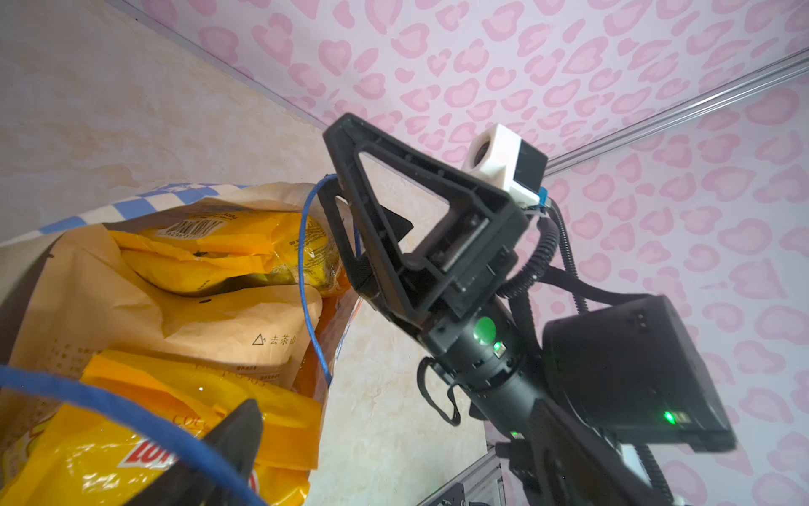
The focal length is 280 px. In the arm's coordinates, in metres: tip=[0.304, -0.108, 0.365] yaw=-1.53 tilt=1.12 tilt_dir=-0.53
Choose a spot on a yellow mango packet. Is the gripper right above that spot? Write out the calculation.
Yellow mango packet: pixel (189, 394)
Going straight down, the gripper lands at: (149, 394)
Error right in the image ~ -0.023 m (measured in the arm's xy plane; from this camera angle, the point appears right of the landing spot)
Error up in the image ~ 0.005 m
Image right, in the arm's axes = (cos(yaw), sin(yaw)) = (cos(-1.53), sin(-1.53)) = (0.041, -0.999)
Image up, in the arm's axes = (-sin(yaw), cos(yaw)) = (0.999, 0.041)
Move = error right * image right + error up * image up = -0.023 * (0.041, -0.999) + 0.005 * (0.999, 0.041) = (0.004, 0.023) m
Target = tip + move = (0.304, -0.108) + (0.004, 0.023) = (0.308, -0.085) m
Length of the move = sqrt(0.004**2 + 0.023**2) = 0.023 m
Lined up (within 0.02 m)? 0.023 >= 0.02, so no
